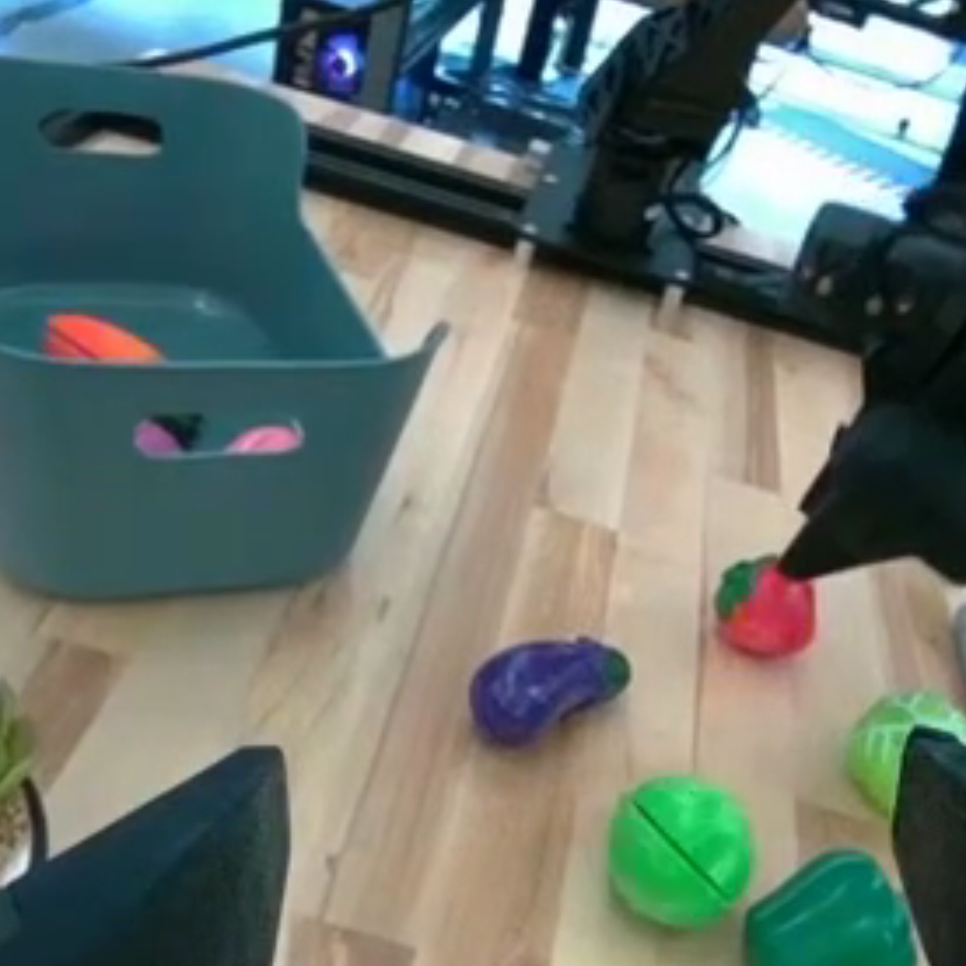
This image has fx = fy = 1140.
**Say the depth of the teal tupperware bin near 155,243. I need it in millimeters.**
605 mm

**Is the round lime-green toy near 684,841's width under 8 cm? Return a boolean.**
True

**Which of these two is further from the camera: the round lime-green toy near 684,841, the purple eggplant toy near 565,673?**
The purple eggplant toy

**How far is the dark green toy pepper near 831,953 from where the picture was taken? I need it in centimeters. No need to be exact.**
36 cm

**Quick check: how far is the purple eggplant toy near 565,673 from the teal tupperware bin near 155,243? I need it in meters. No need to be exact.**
0.34 m

